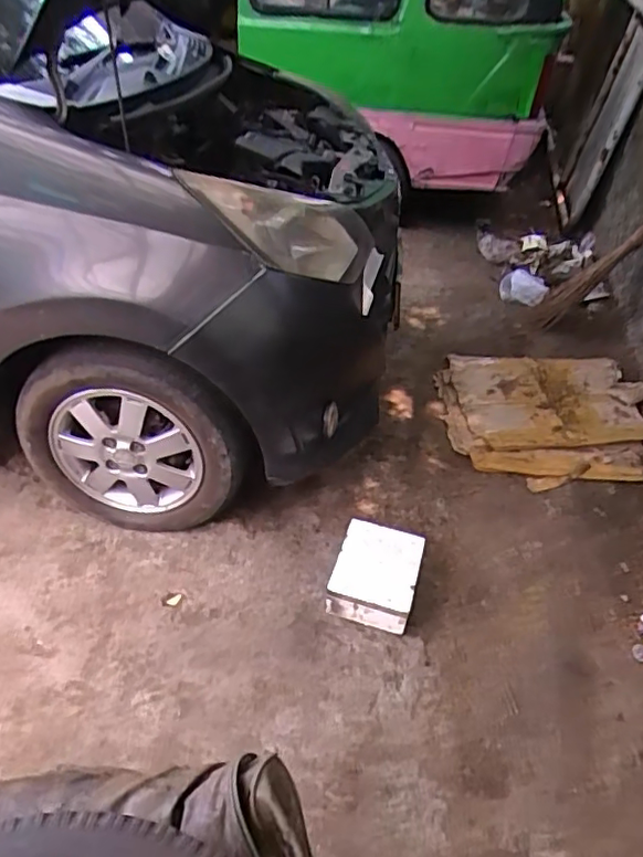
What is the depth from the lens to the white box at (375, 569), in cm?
154.6
